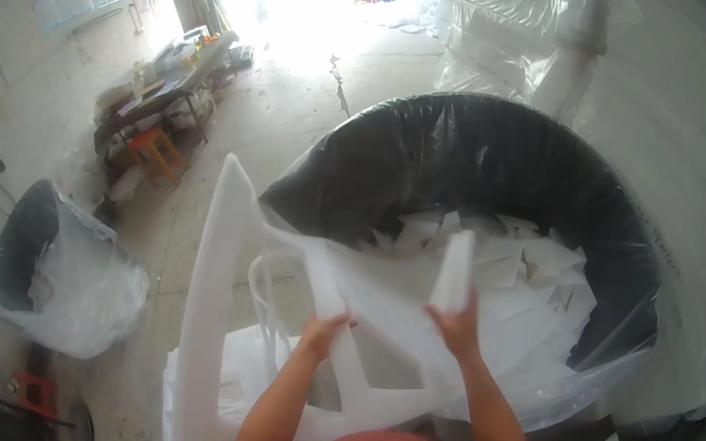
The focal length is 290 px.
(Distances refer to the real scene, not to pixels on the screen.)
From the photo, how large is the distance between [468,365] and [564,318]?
585mm

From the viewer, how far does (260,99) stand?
312.1cm

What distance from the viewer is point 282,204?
0.772 meters

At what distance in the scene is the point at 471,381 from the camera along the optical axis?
1.283ft

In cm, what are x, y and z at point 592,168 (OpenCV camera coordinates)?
(76.2, -18.2, 67.9)

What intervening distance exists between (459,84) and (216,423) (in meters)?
2.151

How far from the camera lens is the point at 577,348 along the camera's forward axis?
0.684 meters

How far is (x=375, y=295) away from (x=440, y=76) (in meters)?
1.889

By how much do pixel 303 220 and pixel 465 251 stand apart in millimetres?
508

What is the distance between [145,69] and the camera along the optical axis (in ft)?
8.202

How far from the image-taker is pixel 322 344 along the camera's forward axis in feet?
1.685

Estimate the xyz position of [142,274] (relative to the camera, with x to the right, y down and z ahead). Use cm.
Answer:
(-152.7, 36.2, 166.6)

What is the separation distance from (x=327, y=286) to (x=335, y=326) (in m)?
0.101

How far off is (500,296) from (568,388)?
0.361 metres

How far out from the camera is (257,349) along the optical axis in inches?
38.56

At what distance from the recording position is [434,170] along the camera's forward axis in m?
1.025

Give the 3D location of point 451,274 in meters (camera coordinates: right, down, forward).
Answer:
(0.176, 0.094, 0.488)

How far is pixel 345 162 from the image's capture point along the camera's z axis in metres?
0.859
